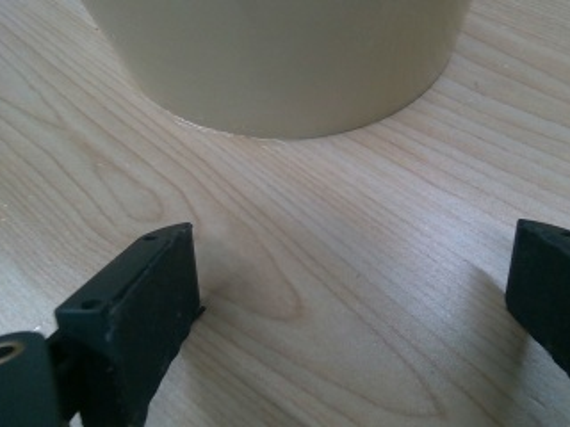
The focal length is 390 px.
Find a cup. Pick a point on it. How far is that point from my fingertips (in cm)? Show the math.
Where the fingertips would meet: pixel (350, 235), depth ≈ 11.2 cm
Cup: pixel (266, 68), depth ≈ 10.1 cm
Forward = object depth − fingertip depth = 10.1 − 11.2 = -1.1 cm
Right of the fingertips ≈ -2.3 cm
Down from the fingertips ≈ -4.4 cm
Total distance = √(forward² + right² + down²) = √((-1.1)² + (-2.3)² + (-4.4)²) = 5.1 cm
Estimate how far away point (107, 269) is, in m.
0.066
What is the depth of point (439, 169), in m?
0.121
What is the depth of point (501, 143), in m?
0.126
